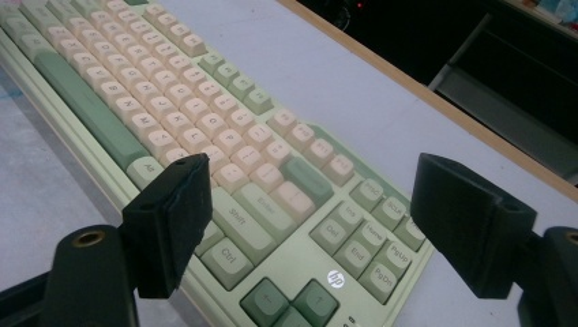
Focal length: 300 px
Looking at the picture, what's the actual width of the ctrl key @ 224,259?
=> roughly 2.2 cm
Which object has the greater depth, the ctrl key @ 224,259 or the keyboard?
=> the keyboard
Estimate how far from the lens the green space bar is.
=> roughly 18.0 cm
